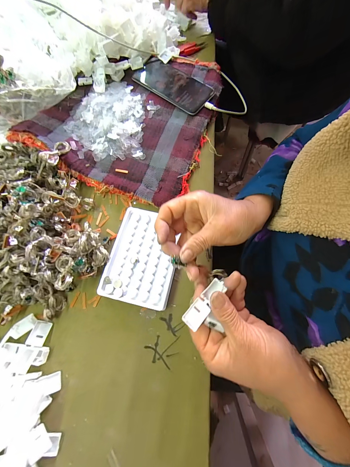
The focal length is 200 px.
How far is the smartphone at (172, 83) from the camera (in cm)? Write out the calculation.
Opposite edges: (138, 69), (203, 108)
Real span across the view ≈ 15.0 cm
Span in pixels = √((203 − 138)² + (108 − 69)²) = 76 px
Depth = focal length × real span ÷ span in pixels = 200 × 15.0 ÷ 76 = 39.5 cm
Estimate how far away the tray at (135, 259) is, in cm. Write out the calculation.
Opposite edges: (154, 212), (130, 304)
Real span across the view ≈ 14.0 cm
Span in pixels = √((154 − 130)² + (304 − 212)²) = 95 px
Depth = focal length × real span ÷ span in pixels = 200 × 14.0 ÷ 95 = 29.5 cm
